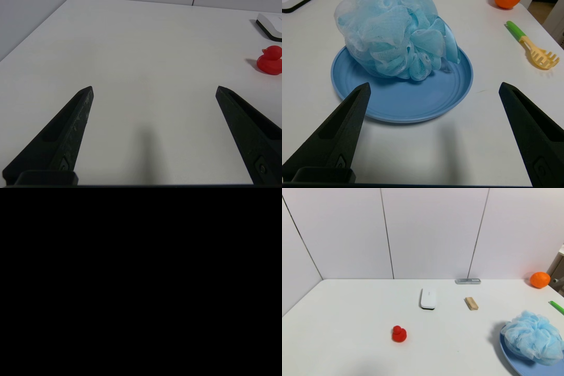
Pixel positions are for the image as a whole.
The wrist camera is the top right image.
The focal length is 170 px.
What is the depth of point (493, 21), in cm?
42.6
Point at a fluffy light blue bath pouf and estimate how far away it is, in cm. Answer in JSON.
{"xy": [395, 37], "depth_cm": 17.1}
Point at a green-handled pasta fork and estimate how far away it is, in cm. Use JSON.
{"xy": [532, 44], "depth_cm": 33.4}
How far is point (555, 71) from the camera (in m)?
0.304
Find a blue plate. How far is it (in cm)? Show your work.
Location: (418, 104)
Opposite edges: (332, 85), (471, 86)
Apparent span = sqrt((471 - 332)^2 + (86 - 85)^2) = 139 px
Real span: about 17.4 cm
Distance from the camera = focal length * real span / apparent span = 170 * 17.4 / 139 = 21.3 cm
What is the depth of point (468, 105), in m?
0.238
